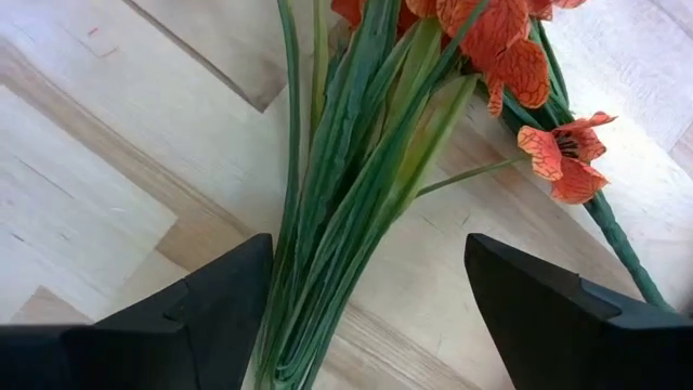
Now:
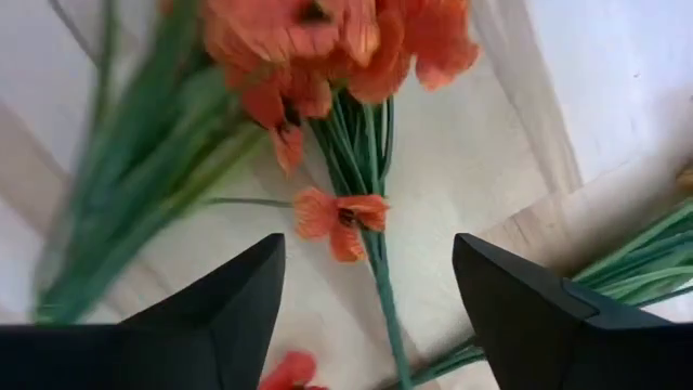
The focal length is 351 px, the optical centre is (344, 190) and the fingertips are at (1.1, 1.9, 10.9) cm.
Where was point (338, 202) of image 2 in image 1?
[557, 133]
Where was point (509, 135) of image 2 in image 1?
[660, 31]
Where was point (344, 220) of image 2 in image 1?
[566, 151]
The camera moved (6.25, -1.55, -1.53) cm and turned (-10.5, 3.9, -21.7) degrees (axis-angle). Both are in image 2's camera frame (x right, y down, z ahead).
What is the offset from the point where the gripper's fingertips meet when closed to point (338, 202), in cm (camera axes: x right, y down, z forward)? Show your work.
Match in image 1: (557, 133)
Lens distortion: small
Without the rotation = (557, 133) rotated by (10.5, -3.9, 21.7) degrees = (548, 149)
Shift in x = 548 − 338 = 210 px
Pixels from centre = 548 − 344 = 204 px
Depth = (focal length × move right − pixels from centre × move ahead) / shift = (351 × 6.25 − 204 × (-1.53)) / 210 = (2193.75 − (-312.12)) / 210 = 2505.87 / 210 = 11.9 cm
Right of the camera = (x − centre x) × depth / focal length = (338 − 344) × 11.9 / 351 = -0.2 cm
Down from the camera = (y − centre y) × depth / focal length = (202 − 190) × 11.9 / 351 = 0.4 cm
From the fingertips = (right, down, depth) − fingertips = (-0.2, 0.4, 11.9) − (1.1, 1.9, 10.9) = (-1.3, -1.5, 1.0) cm
Between the fingers? maybe
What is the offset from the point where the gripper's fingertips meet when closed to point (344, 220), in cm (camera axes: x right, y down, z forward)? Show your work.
Match in image 1: (566, 151)
Lens distortion: small
Without the rotation = (566, 151) rotated by (10.5, -3.9, 21.7) degrees = (548, 168)
Shift in x = 548 − 344 = 204 px
Pixels from centre = 548 − 344 = 204 px
Depth = (focal length × move right − pixels from centre × move ahead) / shift = (351 × 6.25 − 204 × (-1.53)) / 204 = (2193.75 − (-312.12)) / 204 = 2505.87 / 204 = 12.3 cm
Right of the camera = (x − centre x) × depth / focal length = (344 − 344) × 12.3 / 351 = 0.0 cm
Down from the camera = (y − centre y) × depth / focal length = (220 − 190) × 12.3 / 351 = 1.1 cm
From the fingertips = (right, down, depth) − fingertips = (0.0, 1.1, 12.3) − (1.1, 1.9, 10.9) = (-1.1, -0.8, 1.4) cm
Between the fingers? no
